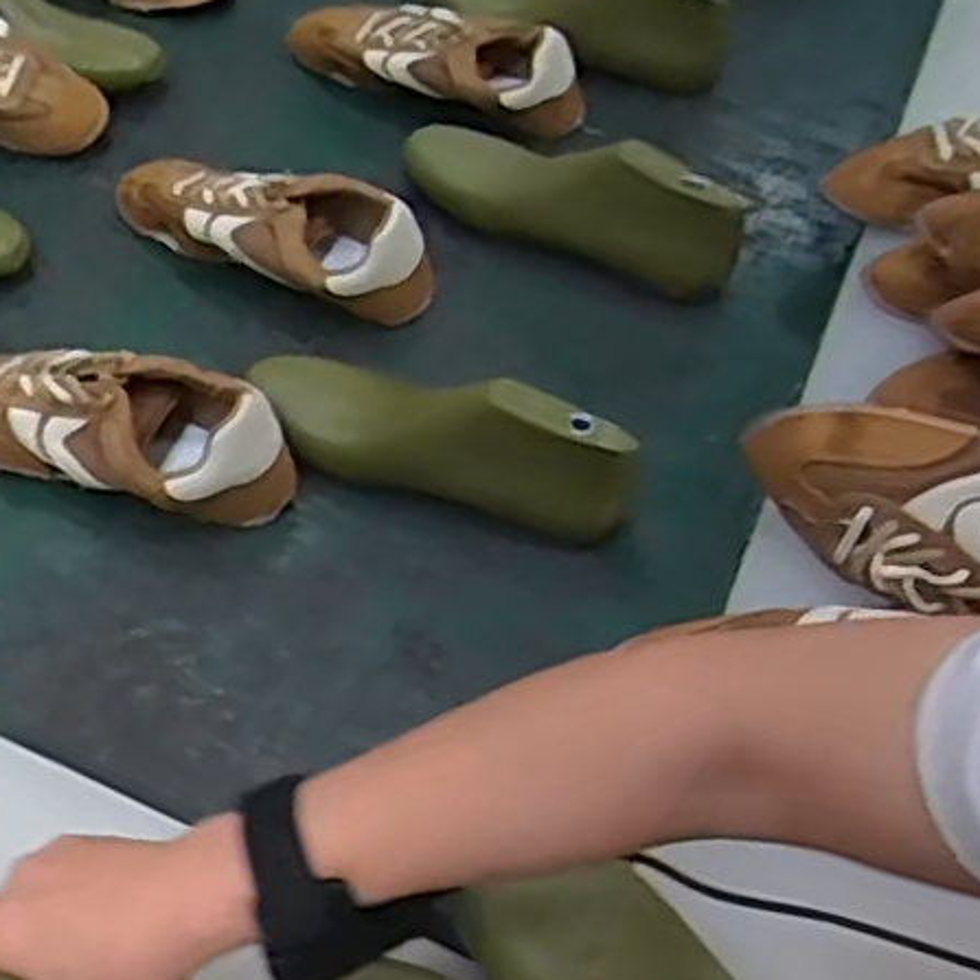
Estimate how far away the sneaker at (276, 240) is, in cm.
87.6
